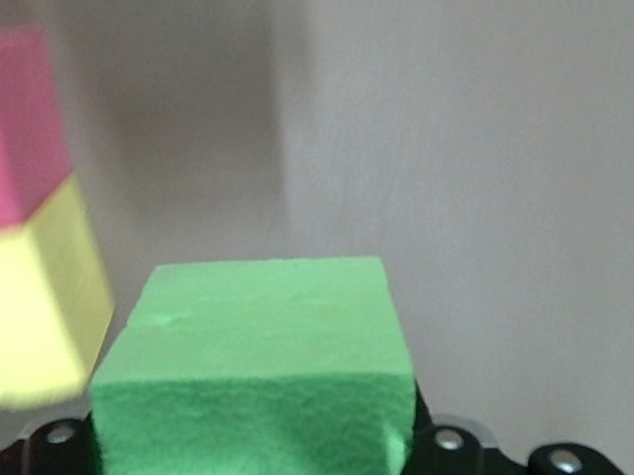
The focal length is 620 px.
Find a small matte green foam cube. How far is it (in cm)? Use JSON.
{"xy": [251, 392], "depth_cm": 11.1}
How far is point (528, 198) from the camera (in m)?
0.280
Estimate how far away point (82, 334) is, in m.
0.229
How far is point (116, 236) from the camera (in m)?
0.265
